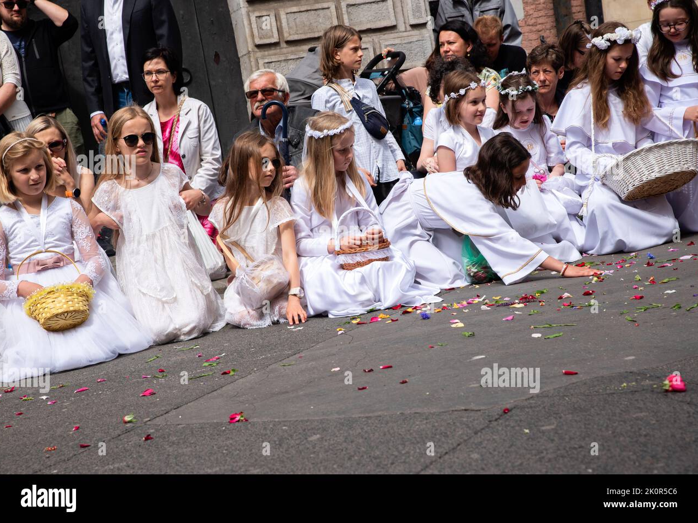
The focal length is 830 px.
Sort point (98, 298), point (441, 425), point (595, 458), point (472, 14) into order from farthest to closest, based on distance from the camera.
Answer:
point (472, 14) > point (98, 298) > point (441, 425) > point (595, 458)

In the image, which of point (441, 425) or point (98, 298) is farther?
point (98, 298)

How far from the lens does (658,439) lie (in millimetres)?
2664

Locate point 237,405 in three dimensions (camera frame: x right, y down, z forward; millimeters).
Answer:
(-516, 667, 3842)

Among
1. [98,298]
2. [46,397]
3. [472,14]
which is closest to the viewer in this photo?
[46,397]

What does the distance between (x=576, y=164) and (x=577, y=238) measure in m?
0.70

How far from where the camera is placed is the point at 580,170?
7.45 meters

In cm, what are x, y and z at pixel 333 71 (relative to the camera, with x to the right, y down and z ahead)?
(-14, -173, 753)

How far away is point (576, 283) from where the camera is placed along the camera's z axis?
5621 millimetres

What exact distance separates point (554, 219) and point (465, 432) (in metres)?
4.17

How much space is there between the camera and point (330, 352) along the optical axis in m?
4.72

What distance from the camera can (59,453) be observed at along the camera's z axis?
3.48 meters

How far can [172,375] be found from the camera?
468 centimetres

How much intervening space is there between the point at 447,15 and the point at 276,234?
17.8ft

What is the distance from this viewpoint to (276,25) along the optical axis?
34.8 feet

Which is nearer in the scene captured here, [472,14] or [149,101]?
[149,101]

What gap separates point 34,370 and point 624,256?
4.49 metres

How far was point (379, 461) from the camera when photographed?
282cm

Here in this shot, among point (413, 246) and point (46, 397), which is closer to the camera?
point (46, 397)

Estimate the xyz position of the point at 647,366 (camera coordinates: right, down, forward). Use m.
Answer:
(1.23, 0.44, 3.42)

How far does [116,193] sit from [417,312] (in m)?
2.38

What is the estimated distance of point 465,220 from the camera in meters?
6.39

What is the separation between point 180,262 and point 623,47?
163 inches
